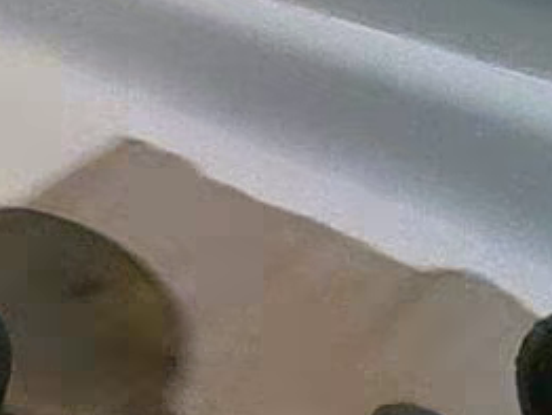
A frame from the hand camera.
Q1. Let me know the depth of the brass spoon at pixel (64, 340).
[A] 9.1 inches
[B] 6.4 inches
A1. [B] 6.4 inches

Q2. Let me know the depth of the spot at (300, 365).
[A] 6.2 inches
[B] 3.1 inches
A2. [A] 6.2 inches

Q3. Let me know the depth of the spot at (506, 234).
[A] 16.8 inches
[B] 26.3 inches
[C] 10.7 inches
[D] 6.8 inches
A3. [D] 6.8 inches

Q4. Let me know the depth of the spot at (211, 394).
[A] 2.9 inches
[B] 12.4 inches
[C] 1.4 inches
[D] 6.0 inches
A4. [D] 6.0 inches

